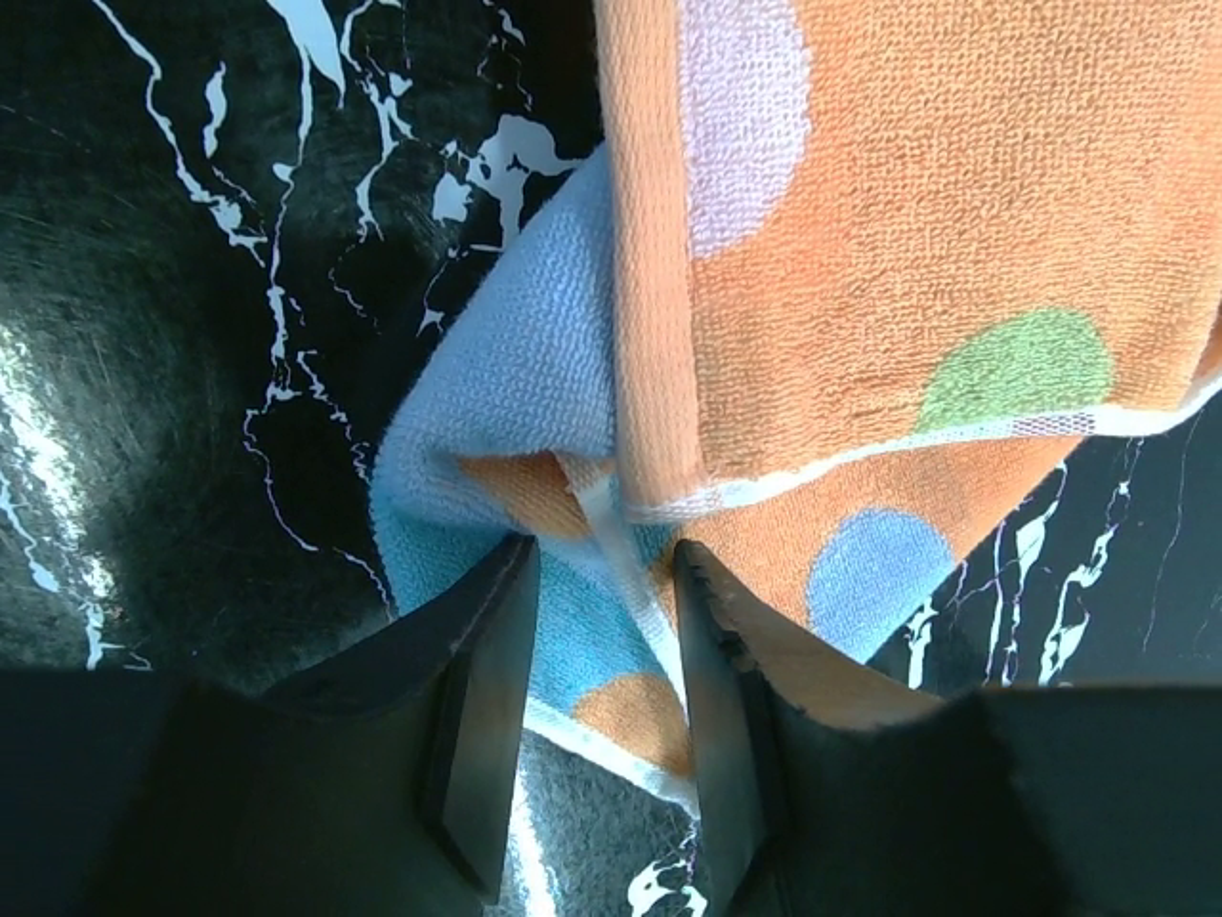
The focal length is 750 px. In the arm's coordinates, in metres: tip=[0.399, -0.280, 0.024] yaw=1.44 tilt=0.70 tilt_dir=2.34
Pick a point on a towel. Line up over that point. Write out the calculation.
Towel: pixel (875, 253)
Spot straight below the gripper: (604, 562)
Gap right in the image ≈ 0.034 m
Gap up in the image ≈ 0.061 m
Image right, in the arm's axes = (cos(yaw), sin(yaw)) = (cos(1.44), sin(1.44)) = (0.130, 0.991)
Image up, in the arm's axes = (-sin(yaw), cos(yaw)) = (-0.991, 0.130)
Move = gap right × image right + gap up × image up = 0.034 × (0.130, 0.991) + 0.061 × (-0.991, 0.130) = (-0.056, 0.042) m
Target = tip + move = (0.399, -0.280) + (-0.056, 0.042) = (0.343, -0.238) m
Length of the move = √((-0.056)² + 0.042²) = 0.070 m
Lined up to begin with (within 0.02 m)? 0.070 ≥ 0.02, so no
